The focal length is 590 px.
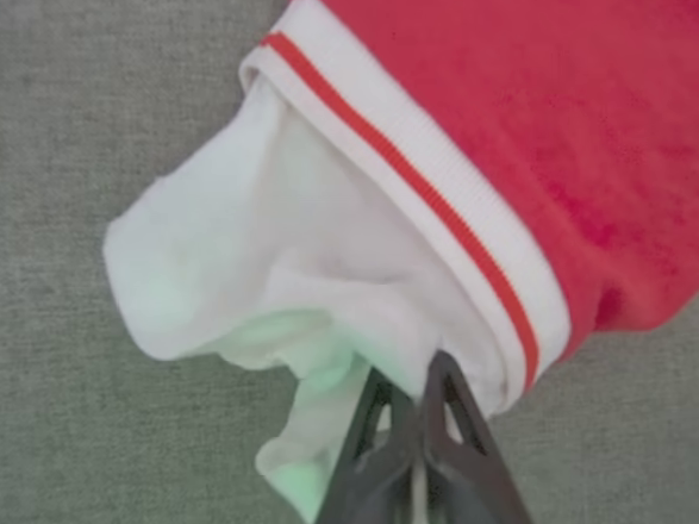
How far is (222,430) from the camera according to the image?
0.462 feet

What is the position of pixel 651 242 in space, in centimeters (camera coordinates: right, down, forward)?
(6.7, -0.4, 12.2)

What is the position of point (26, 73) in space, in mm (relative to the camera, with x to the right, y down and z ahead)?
(-71, -42, 139)

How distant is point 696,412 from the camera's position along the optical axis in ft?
0.496

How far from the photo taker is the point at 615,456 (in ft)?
0.489

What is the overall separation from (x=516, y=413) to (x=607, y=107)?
0.078 m

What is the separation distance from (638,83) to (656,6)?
2.1 cm

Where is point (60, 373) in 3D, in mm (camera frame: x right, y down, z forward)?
(-64, 25, 138)

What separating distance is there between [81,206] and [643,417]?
150 mm

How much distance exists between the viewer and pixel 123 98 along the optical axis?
140 mm

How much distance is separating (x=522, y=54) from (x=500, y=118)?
0.016 meters

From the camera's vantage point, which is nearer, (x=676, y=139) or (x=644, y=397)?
(x=676, y=139)

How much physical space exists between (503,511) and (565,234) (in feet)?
0.211

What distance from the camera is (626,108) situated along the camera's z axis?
121 mm

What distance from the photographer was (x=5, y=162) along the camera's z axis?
137mm

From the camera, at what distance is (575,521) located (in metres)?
0.148

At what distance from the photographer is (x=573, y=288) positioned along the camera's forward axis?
11.1cm

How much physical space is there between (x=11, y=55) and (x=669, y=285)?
0.157 meters

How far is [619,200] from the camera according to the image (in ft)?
0.392
